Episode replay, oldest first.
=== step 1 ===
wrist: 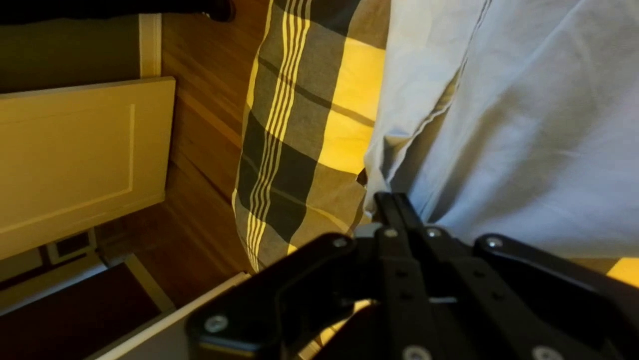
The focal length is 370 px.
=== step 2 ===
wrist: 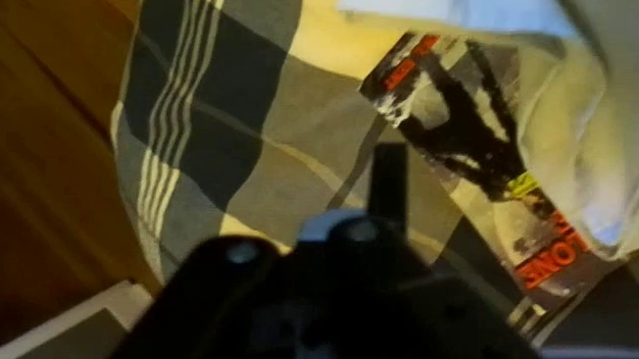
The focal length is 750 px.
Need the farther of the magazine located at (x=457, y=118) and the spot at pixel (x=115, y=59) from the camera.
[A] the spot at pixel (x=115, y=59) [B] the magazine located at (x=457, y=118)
[A] the spot at pixel (x=115, y=59)
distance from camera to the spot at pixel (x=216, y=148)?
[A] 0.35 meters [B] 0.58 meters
[B] 0.58 meters
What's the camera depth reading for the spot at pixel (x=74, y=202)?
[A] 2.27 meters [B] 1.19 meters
[A] 2.27 meters
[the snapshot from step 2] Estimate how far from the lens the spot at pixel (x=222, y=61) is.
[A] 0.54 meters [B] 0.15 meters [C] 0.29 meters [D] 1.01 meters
[A] 0.54 meters
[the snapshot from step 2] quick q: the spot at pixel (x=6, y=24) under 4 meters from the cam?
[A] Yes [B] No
[A] Yes
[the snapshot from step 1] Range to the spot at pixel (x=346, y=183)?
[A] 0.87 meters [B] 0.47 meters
[B] 0.47 meters
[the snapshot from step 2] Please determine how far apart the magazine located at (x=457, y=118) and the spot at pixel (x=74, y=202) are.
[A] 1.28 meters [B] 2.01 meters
[B] 2.01 meters
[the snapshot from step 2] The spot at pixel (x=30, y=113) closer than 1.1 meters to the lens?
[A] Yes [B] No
[B] No
